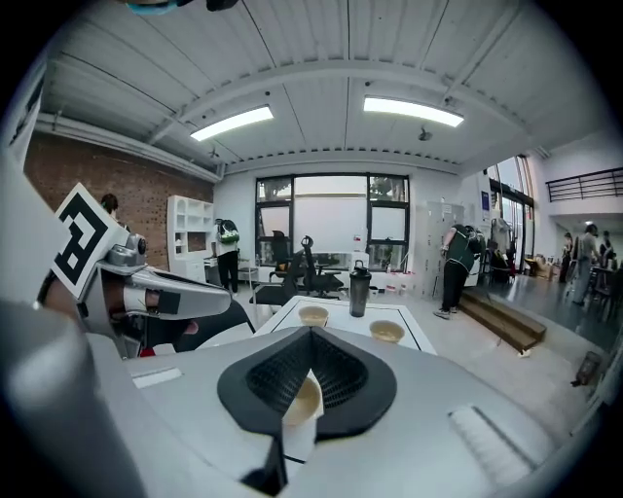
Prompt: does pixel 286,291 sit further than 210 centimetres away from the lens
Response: No.

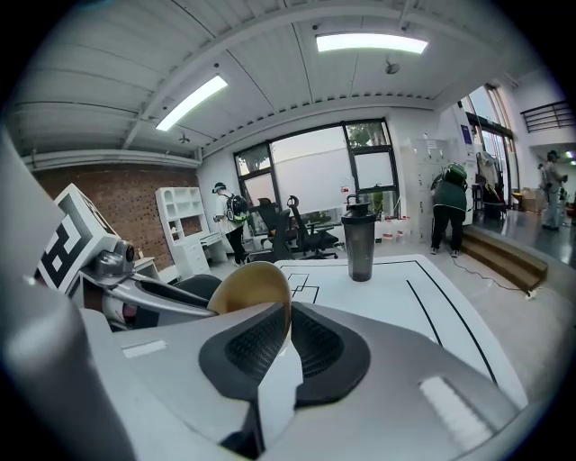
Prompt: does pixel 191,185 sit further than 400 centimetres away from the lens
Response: No.

